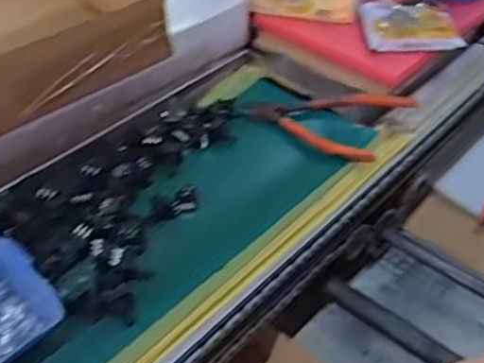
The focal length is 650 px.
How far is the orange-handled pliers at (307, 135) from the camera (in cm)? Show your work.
Edges: (232, 107), (412, 107)
Real size parallel to the image plane ≈ 17.1 cm
Size in pixels = 412 - 232 = 180 px
Distance from the camera = focal length * real size / size in pixels = 650 * 17.1 / 180 = 61.8 cm
